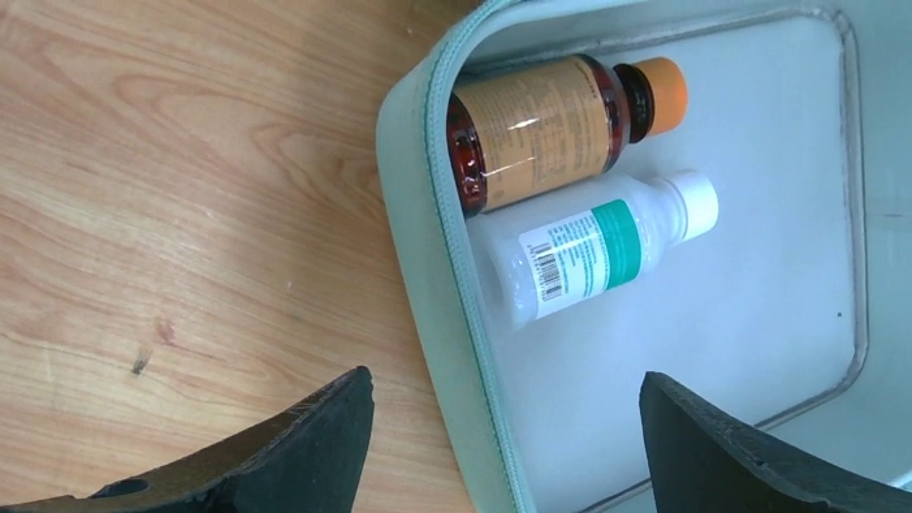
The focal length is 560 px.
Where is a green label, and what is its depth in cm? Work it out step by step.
Pixel: (613, 218)
Edge pixels: (612, 203), (625, 281)
Size in pixels = √((625 - 612)² + (281 - 203)²) = 79 px
True size ≈ 2.9 cm
Distance from the camera = focal length · true size / size in pixels = 560 · 2.9 / 79 = 20.6 cm
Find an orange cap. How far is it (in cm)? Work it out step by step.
Pixel: (664, 74)
Edge pixels: (655, 57), (671, 127)
Size in pixels = √((671 - 655)² + (127 - 57)²) = 72 px
True size ≈ 2.6 cm
Distance from the camera = focal length · true size / size in pixels = 560 · 2.6 / 72 = 20.2 cm
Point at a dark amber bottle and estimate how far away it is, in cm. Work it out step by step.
Pixel: (544, 123)
Edge pixels: (551, 62), (582, 178)
Size in pixels = √((582 - 551)² + (178 - 62)²) = 120 px
True size ≈ 4.0 cm
Distance from the camera = focal length · true size / size in pixels = 560 · 4.0 / 120 = 18.7 cm
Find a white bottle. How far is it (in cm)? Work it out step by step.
Pixel: (571, 241)
Edge pixels: (579, 182), (613, 287)
Size in pixels = √((613 - 579)² + (287 - 182)²) = 110 px
True size ≈ 4.1 cm
Distance from the camera = focal length · true size / size in pixels = 560 · 4.1 / 110 = 20.9 cm
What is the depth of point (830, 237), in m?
0.30
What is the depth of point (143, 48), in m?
0.18
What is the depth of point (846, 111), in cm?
28.9
